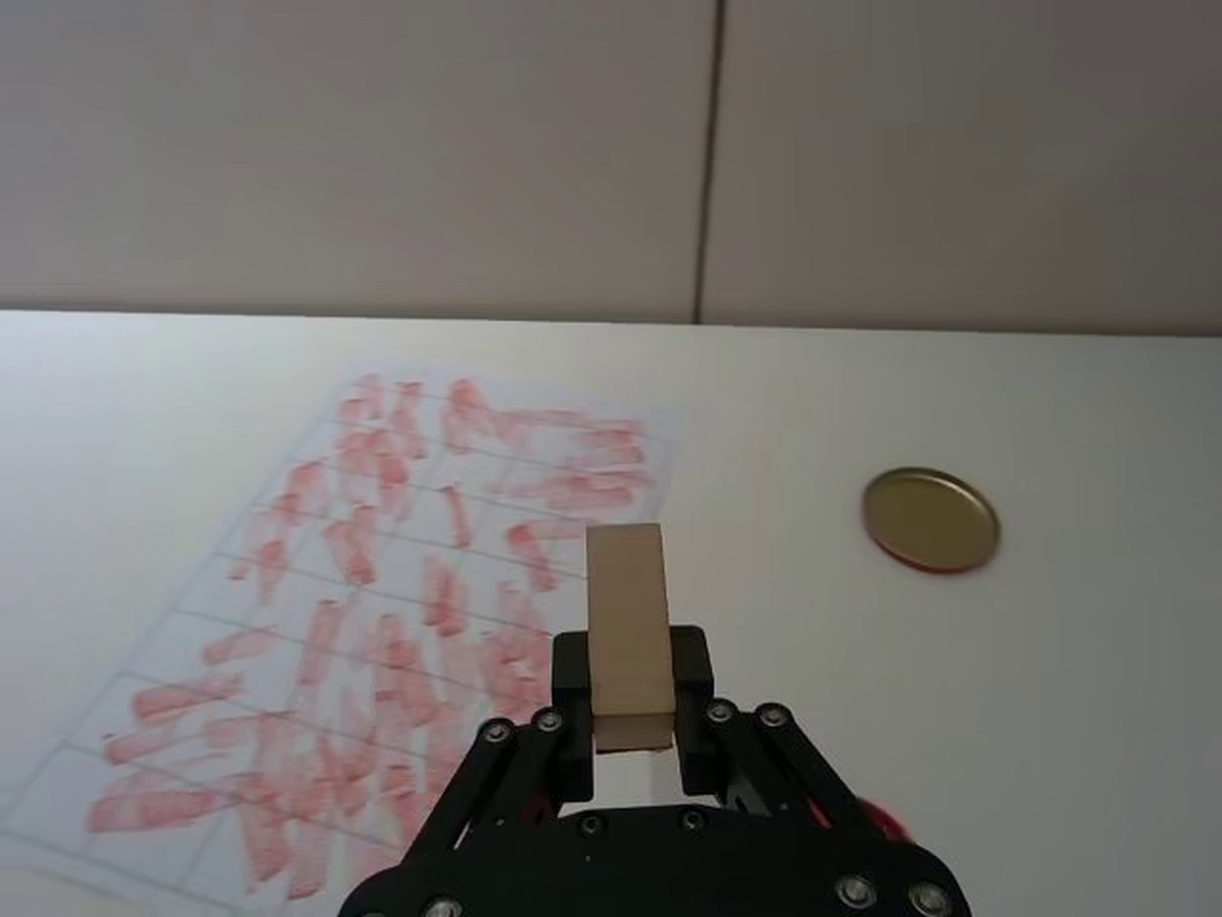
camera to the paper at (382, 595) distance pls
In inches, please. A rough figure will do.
14 inches
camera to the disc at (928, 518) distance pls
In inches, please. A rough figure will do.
15 inches
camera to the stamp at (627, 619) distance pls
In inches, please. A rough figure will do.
7 inches
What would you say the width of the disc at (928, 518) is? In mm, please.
69 millimeters
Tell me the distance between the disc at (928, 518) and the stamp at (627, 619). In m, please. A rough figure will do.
0.26 meters
